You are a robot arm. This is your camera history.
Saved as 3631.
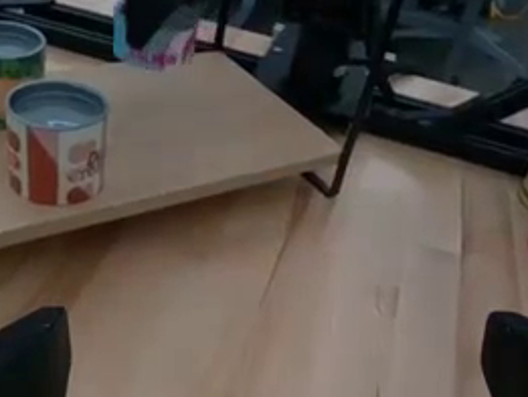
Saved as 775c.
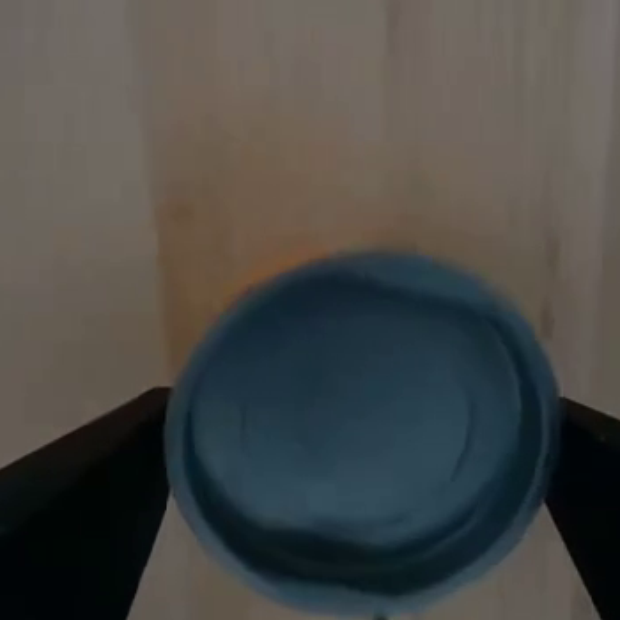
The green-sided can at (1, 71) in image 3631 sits 0.45m from the camera.
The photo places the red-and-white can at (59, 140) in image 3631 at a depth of 0.39m.
